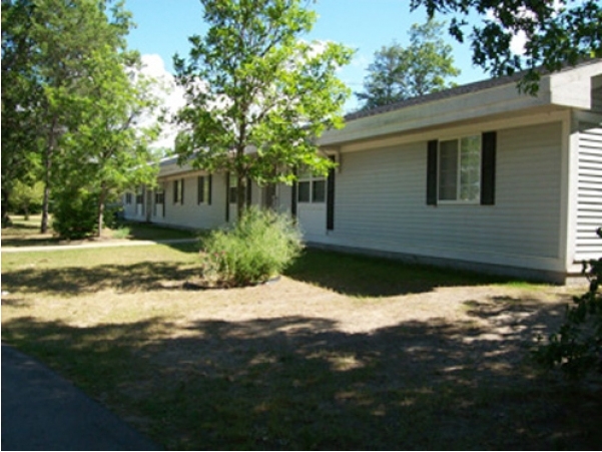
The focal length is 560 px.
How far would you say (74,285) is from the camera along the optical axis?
432 inches

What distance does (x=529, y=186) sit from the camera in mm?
10320

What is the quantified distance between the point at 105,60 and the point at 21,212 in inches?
1324

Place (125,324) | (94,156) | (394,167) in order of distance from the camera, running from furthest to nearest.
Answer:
1. (94,156)
2. (394,167)
3. (125,324)

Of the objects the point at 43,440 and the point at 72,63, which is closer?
the point at 43,440

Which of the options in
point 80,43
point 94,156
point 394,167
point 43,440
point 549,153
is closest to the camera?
point 43,440

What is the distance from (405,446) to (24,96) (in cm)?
2690

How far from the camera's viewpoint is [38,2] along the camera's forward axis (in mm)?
23062

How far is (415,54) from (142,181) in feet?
108

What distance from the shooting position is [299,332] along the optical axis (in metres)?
6.94

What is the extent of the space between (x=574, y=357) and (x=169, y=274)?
9363 mm

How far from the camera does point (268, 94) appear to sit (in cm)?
1099

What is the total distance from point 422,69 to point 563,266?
39814 millimetres

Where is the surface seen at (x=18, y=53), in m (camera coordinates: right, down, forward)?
(-12.86, -7.84, 25.42)

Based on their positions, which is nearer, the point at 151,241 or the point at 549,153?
the point at 549,153

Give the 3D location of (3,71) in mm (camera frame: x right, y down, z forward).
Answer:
(-13611, -7057, 25547)

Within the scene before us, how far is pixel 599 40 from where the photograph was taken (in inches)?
206

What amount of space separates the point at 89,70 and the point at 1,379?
18.8 m

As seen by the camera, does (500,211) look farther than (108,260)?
No

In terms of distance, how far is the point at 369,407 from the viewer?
14.3 ft

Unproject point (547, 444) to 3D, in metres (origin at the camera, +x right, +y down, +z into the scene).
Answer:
(1.60, 1.42, 3.62)

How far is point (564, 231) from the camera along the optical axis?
9.59 m

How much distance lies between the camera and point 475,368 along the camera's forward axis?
5.32 metres
